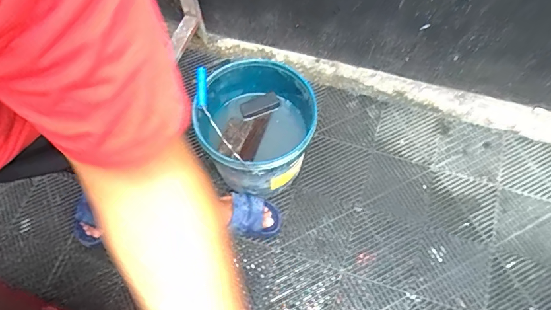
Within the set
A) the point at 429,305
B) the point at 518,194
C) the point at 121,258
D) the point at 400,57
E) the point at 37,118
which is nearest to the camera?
the point at 37,118

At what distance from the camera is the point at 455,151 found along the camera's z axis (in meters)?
1.289

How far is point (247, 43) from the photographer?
61.20 inches

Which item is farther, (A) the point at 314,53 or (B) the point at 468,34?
(A) the point at 314,53

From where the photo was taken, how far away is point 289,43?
1.495 meters

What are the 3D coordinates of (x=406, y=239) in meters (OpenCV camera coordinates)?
(0.390, 0.252, 1.175)

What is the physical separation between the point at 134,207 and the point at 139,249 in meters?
0.035

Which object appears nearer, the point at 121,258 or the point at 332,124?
the point at 121,258

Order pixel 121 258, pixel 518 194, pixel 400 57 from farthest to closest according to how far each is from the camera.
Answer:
pixel 400 57 → pixel 518 194 → pixel 121 258

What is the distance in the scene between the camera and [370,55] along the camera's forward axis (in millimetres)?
1361

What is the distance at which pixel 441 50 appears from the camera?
1.282 metres

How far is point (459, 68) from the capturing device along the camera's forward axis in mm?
1325

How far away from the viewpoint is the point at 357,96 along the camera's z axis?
141.8cm

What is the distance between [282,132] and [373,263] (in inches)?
18.44

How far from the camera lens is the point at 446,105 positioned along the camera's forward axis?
54.84 inches

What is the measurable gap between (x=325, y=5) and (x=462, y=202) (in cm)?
74.6

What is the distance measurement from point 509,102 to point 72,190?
1482mm

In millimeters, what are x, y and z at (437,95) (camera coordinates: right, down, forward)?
(582, -214, 1415)

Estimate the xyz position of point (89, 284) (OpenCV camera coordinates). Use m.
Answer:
(-0.548, 0.381, 1.153)

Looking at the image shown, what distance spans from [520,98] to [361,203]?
2.216 ft

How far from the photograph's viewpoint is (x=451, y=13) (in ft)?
3.760

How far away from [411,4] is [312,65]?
0.441m
